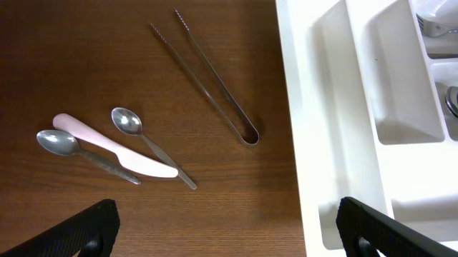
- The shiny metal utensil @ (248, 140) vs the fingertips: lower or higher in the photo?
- higher
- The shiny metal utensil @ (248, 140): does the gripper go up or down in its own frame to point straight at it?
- down
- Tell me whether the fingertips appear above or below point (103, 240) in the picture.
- above
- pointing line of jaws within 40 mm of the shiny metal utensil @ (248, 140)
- no
